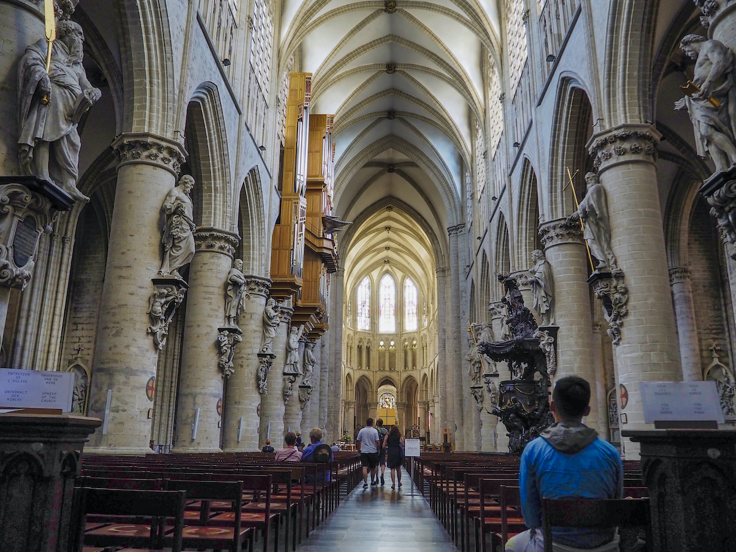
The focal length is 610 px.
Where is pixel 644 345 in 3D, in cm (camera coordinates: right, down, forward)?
(423, 106, 938)

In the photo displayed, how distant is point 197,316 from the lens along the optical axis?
13.8 metres

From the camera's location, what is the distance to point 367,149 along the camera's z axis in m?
33.1

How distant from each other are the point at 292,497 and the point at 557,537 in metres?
4.98

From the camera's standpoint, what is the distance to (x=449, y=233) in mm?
32250

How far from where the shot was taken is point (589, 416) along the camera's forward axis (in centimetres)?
1273

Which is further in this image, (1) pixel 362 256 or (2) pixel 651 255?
(1) pixel 362 256

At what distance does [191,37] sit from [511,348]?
9.61 metres

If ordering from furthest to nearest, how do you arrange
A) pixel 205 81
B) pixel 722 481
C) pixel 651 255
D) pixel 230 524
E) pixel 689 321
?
pixel 689 321
pixel 205 81
pixel 651 255
pixel 230 524
pixel 722 481

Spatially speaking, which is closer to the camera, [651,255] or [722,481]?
[722,481]

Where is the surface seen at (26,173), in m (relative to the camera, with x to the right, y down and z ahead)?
(-3.34, -1.01, 6.02)

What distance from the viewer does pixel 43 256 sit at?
14.6 metres

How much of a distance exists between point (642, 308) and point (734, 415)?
8.00 meters

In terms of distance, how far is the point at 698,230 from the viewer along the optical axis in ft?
60.8

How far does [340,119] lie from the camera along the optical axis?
97.3ft

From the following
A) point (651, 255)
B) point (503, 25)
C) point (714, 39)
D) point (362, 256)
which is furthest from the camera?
point (362, 256)

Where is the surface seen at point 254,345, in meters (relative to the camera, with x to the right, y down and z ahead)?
(-3.09, 1.89, 16.80)

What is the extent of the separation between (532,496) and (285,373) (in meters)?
18.0

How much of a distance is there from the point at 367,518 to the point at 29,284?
35.0ft

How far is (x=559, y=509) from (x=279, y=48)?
20.5m

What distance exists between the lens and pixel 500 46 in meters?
21.0

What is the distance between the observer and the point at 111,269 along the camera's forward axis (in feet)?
32.1

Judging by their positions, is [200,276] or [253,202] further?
[253,202]
